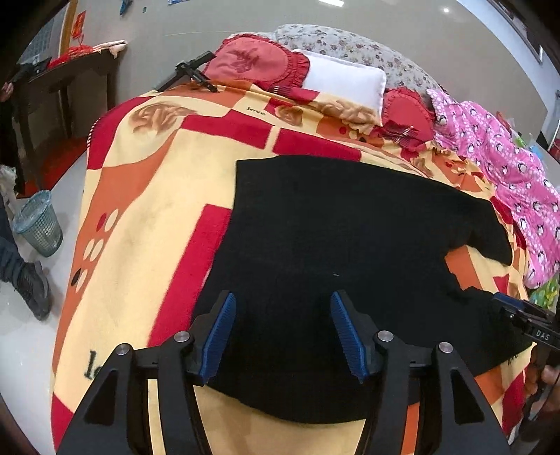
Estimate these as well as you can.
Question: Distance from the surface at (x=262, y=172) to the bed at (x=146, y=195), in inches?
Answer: 5.3

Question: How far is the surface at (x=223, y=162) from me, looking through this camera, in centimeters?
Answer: 24.1

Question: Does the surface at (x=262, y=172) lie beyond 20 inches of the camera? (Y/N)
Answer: N

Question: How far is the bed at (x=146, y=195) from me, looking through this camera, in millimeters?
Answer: 199

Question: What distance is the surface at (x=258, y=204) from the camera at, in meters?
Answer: 0.217

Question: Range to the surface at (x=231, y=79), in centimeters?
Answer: 58.4

